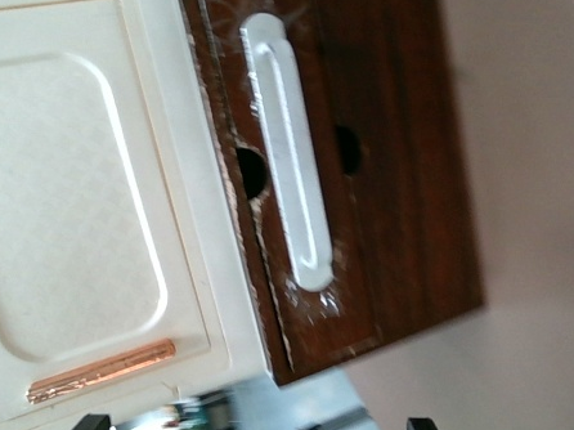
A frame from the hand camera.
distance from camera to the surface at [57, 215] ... 345 mm.
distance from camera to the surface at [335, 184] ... 401 mm.
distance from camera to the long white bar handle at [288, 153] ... 376 mm.
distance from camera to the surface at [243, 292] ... 398 mm.
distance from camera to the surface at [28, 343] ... 348 mm.
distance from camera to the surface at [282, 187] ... 378 mm.
